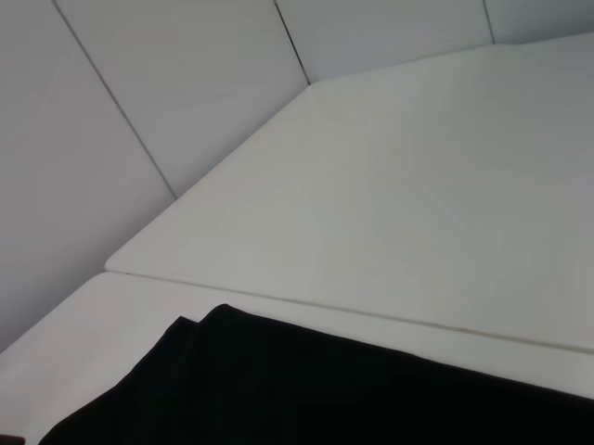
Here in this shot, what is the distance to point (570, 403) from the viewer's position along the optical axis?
0.342 meters

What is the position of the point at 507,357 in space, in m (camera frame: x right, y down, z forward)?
(0.141, 0.092, 0.391)

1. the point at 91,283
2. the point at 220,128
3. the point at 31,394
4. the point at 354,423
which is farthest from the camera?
the point at 220,128

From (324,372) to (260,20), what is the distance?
77.6 centimetres

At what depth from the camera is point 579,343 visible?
1.234 feet

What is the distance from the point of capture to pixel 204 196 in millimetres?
898

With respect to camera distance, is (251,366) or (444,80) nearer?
(251,366)

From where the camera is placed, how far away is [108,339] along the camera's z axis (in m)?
0.645

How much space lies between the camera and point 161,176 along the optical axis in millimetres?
940

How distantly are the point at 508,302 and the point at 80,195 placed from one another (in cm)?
64.9

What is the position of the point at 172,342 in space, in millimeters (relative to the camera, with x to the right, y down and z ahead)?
(-133, 122, 577)

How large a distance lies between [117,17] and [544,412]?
0.791m

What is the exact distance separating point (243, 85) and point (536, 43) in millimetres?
497

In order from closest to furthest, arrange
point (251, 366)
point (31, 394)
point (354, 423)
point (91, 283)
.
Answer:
point (354, 423), point (251, 366), point (31, 394), point (91, 283)

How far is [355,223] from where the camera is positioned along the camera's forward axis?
626mm

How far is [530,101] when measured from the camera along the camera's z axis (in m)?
0.688

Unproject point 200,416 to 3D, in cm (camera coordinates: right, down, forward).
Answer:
(-8.4, 15.9, 46.7)

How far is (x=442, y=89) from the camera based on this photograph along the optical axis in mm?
840

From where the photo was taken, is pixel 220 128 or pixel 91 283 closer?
pixel 91 283

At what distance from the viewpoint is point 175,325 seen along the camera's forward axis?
23.63 inches

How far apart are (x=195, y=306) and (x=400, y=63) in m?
0.614

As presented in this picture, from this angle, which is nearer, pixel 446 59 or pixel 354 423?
pixel 354 423

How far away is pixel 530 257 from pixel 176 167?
64.8 cm
